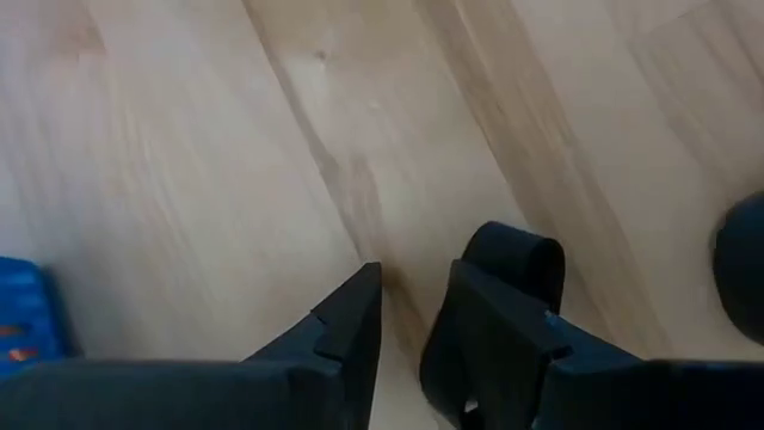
hand move to the blue basket seen at <30, 329> (millimetres; count left and down and forward as positive): +113, +12, -4
